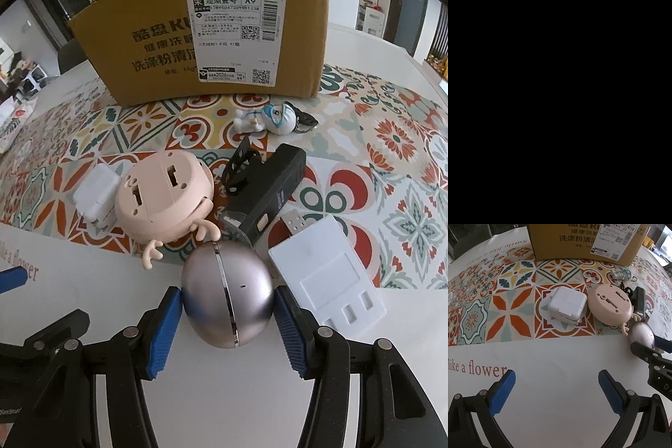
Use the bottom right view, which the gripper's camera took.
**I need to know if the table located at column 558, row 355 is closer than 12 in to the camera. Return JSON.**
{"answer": true}

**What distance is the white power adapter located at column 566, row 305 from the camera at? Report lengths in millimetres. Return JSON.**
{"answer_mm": 126}

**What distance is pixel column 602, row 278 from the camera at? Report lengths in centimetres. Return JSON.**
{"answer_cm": 17.3}

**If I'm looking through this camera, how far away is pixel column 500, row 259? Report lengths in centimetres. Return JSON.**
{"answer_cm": 19.8}

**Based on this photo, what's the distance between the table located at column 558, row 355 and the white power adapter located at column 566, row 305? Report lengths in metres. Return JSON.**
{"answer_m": 0.065}

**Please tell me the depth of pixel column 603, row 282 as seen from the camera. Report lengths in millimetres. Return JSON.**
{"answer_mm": 170}

